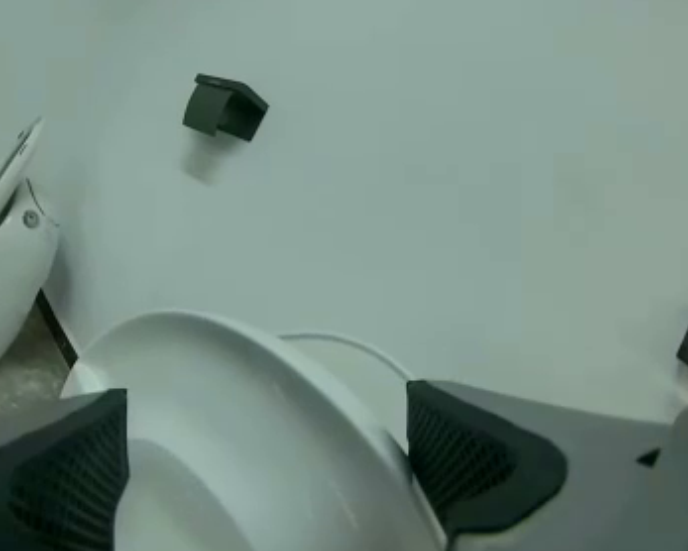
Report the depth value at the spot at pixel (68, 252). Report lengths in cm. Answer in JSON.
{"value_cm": 83.8}

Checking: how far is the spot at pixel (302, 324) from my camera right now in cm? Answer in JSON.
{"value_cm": 59.7}

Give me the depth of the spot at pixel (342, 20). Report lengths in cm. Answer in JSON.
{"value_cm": 58.2}

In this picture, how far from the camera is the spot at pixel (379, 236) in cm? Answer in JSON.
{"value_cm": 56.1}

